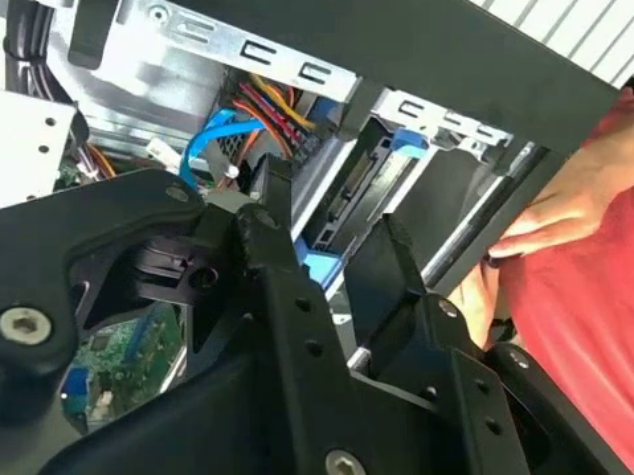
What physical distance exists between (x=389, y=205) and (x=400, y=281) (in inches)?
5.25

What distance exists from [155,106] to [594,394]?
703 millimetres

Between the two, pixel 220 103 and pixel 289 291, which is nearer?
pixel 289 291

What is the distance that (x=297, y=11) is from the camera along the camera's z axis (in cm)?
15.5

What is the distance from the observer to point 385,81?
0.610 feet

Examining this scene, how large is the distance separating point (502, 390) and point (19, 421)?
8.0cm

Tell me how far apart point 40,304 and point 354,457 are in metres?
0.047

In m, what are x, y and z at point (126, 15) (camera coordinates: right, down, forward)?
(-0.053, -0.061, 0.142)

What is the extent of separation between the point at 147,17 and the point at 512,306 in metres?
0.800

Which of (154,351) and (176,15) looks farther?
(154,351)

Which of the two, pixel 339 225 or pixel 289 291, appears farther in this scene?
pixel 339 225

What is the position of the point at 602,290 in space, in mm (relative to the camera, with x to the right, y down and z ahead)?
(390, 72, 731)

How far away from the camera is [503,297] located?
2.885 feet

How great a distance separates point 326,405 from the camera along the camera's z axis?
0.242 feet

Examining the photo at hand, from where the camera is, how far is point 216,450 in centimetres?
6.8

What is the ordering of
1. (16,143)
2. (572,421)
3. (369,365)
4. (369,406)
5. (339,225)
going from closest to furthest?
(369,406), (572,421), (369,365), (16,143), (339,225)

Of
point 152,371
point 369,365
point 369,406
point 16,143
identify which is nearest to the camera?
point 369,406

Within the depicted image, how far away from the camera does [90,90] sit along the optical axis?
0.321 metres

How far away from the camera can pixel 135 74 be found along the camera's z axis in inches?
12.82

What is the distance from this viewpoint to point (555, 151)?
25.4 cm

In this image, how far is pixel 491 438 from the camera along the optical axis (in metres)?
0.085

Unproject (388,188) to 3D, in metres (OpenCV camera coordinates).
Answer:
(0.034, -0.024, 0.256)

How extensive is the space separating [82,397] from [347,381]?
0.452 meters
